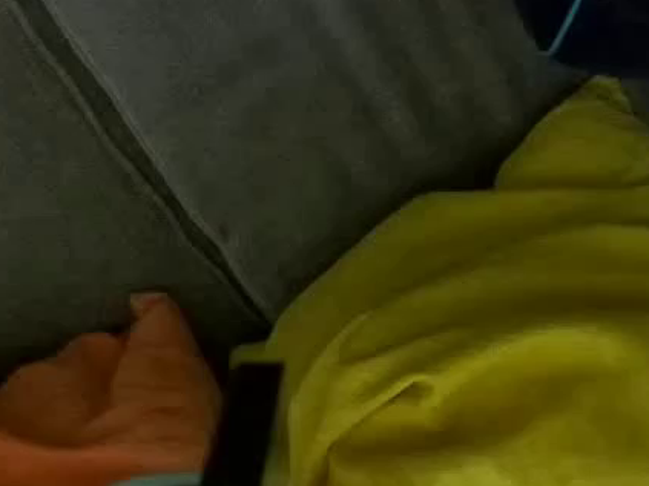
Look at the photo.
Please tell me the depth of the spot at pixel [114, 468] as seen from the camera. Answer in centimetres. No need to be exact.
Approx. 86 cm
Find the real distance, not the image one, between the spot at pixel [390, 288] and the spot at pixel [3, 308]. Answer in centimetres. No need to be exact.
Approx. 33 cm
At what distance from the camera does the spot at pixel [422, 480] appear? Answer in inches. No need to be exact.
Approx. 27 in
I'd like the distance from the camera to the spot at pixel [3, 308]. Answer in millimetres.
Approx. 914 mm
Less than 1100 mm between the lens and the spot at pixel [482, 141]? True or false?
True
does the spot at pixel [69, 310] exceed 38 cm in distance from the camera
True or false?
True
